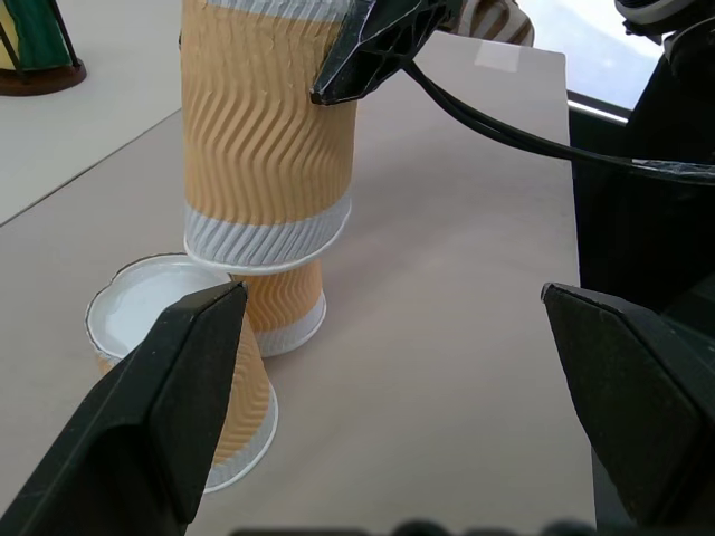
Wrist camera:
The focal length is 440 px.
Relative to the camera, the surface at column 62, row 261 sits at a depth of 279 mm.
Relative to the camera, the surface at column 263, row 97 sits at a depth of 129 mm.
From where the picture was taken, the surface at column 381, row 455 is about 203 mm away.
